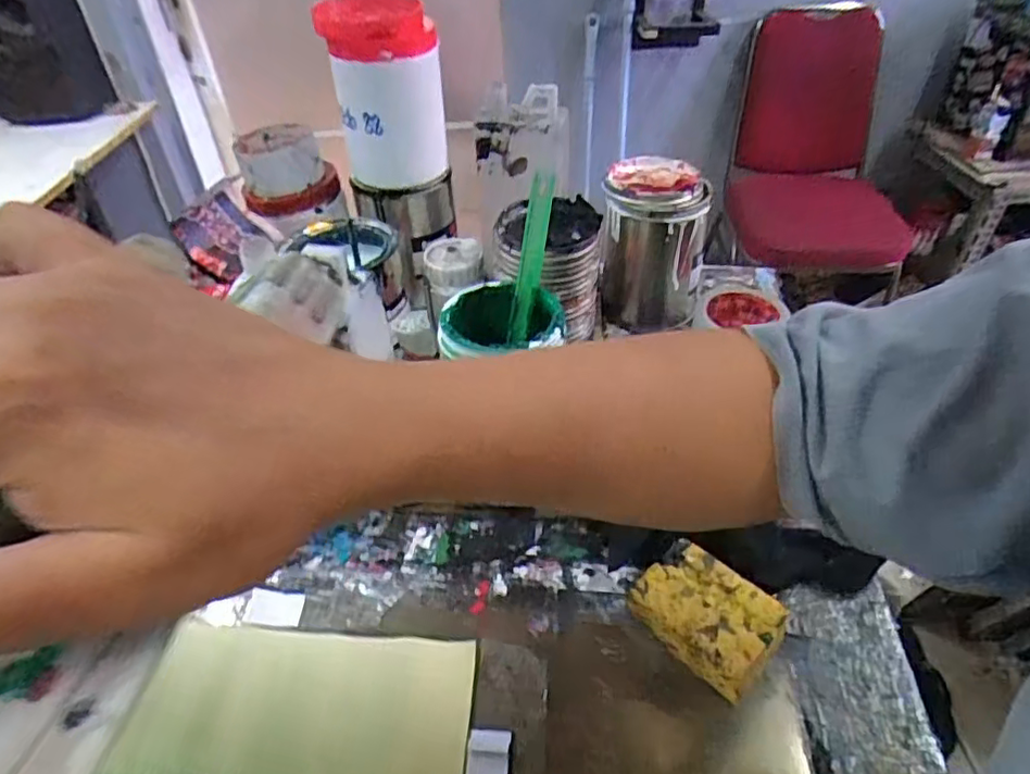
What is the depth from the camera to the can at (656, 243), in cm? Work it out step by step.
Edges: (658, 156), (653, 332)
Actual size parallel to the image plane: about 19.6 cm
Size in pixels = sqrt((658 - 653)^2 + (332 - 156)^2) = 176 px
Focal length: about 660 px
Distance from the camera = focal length * actual size / size in pixels = 660 * 19.6 / 176 = 73.5 cm
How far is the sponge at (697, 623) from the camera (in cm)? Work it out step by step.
Edges: (647, 567), (765, 661)
Actual size parallel to the image plane: about 10.7 cm
Size in pixels = sqrt((765 - 647)^2 + (661 - 567)^2) = 151 px
Distance from the camera = focal length * actual size / size in pixels = 660 * 10.7 / 151 = 46.8 cm
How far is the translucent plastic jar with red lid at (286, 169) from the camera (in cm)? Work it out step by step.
Edges: (242, 190), (336, 170)
Actual size parallel to the image plane: about 10.1 cm
Size in pixels = sqrt((336 - 242)^2 + (190 - 170)^2) = 96 px
Distance from the camera = focal length * actual size / size in pixels = 660 * 10.1 / 96 = 69.4 cm
